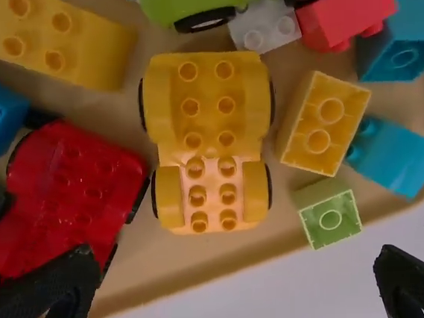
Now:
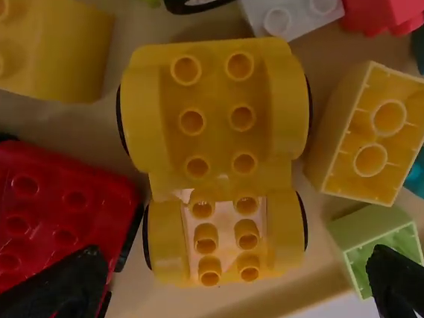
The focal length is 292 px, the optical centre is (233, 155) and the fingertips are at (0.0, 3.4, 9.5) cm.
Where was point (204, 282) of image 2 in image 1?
[195, 229]
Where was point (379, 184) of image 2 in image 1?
[325, 160]
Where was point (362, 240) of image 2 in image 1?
[314, 203]
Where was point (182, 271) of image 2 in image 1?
[179, 217]
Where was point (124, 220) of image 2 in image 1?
[136, 184]
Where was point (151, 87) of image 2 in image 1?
[164, 82]
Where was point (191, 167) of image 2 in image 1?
[188, 141]
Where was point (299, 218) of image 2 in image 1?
[265, 182]
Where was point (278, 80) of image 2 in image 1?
[249, 82]
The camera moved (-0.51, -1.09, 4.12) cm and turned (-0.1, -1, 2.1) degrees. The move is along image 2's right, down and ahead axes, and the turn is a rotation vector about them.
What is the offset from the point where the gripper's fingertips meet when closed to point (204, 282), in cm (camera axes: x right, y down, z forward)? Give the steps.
Match in image 1: (195, 229)
Lens distortion: small
With the camera's turn undone = (195, 229) rotated by (0.1, 1, -2.1) degrees = (203, 230)
Parallax in y = 230 - 282 = -52 px
Pixels from centre = 230 - 155 = 75 px
Depth = (focal length · move down - pixels from centre · move ahead) / parallax = (292 · (-1.09) - 75 · 4.12) / (-52) = (-318.28 - 309) / (-52) = -627.28 / (-52) = 12.1 cm
Right of the camera = (x - centre x) · depth / focal length = (204 - 233) · 12.1 / 292 = -1.2 cm
Down from the camera = (y - centre y) · depth / focal length = (282 - 155) · 12.1 / 292 = 5.3 cm
From the fingertips = (right, down, depth) - fingertips = (-1.2, 5.3, 12.1) - (0.0, 3.4, 9.5) = (-1.2, 1.9, 2.6) cm
Would closing now pinch that exact spot? no
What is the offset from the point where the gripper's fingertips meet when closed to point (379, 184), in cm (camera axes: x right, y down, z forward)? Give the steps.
Match in image 1: (325, 160)
Lens distortion: small
With the camera's turn undone = (325, 160) rotated by (0.1, 1, -2.1) degrees = (331, 156)
Parallax in x = 331 - 379 = -48 px
Pixels from centre = 331 - 233 = 98 px
Depth = (focal length · move right - pixels from centre · move ahead) / parallax = (292 · (-0.51) - 98 · 4.12) / (-48) = (-148.92 - 403.76) / (-48) = -552.68 / (-48) = 11.5 cm
Right of the camera = (x - centre x) · depth / focal length = (379 - 233) · 11.5 / 292 = 5.8 cm
Down from the camera = (y - centre y) · depth / focal length = (184 - 155) · 11.5 / 292 = 1.1 cm
From the fingertips = (right, down, depth) - fingertips = (5.8, 1.1, 11.5) - (0.0, 3.4, 9.5) = (5.8, -2.3, 2.0) cm
Would closing now pinch that exact spot? no
